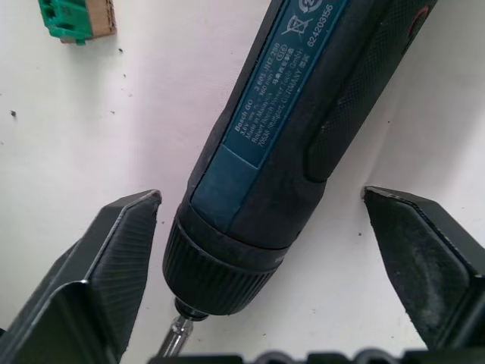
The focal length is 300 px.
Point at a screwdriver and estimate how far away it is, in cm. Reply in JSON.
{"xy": [323, 57], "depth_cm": 6.7}
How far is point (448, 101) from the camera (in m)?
0.086
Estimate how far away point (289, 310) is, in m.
0.112
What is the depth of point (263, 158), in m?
0.077
